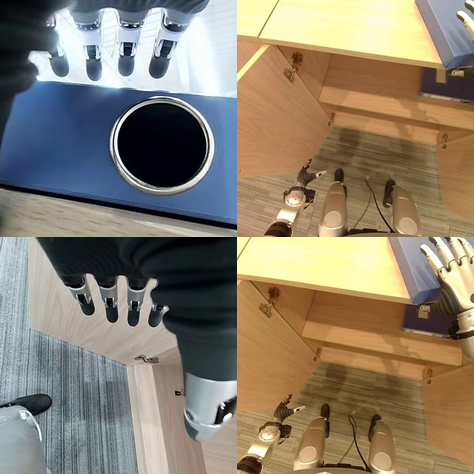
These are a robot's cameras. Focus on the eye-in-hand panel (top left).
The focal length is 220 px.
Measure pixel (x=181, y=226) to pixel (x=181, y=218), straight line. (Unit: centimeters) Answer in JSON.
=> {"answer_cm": 1.4}
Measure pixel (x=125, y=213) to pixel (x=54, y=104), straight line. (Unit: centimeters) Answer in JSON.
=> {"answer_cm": 6.9}
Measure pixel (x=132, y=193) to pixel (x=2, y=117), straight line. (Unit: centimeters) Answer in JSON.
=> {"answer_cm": 7.2}
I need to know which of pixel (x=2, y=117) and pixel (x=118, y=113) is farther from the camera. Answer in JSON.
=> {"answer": "pixel (x=118, y=113)"}
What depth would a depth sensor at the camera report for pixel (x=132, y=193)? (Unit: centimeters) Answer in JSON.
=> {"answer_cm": 10.6}
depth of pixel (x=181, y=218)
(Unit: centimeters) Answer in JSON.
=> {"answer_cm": 10.3}
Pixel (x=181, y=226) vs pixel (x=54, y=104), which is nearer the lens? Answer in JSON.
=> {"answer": "pixel (x=181, y=226)"}
